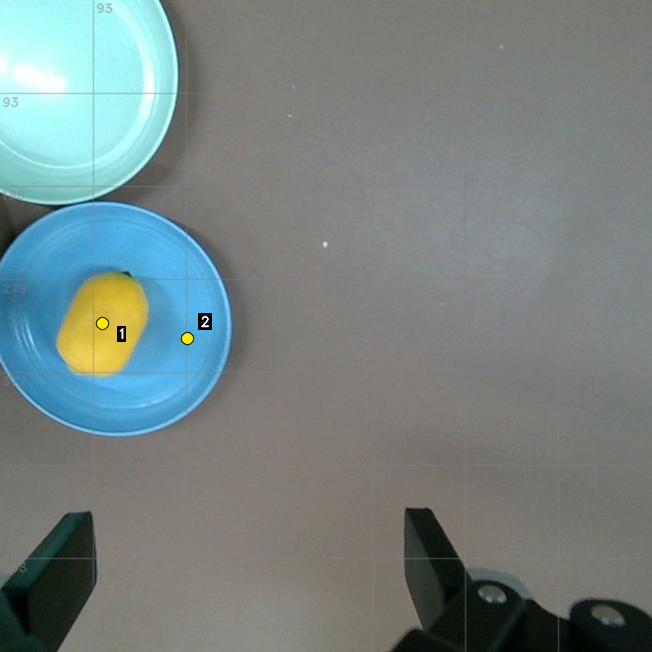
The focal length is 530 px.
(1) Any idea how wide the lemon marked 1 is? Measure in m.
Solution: 0.055 metres
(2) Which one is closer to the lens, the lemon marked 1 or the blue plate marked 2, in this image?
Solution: the lemon
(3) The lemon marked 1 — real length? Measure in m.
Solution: 0.085 metres
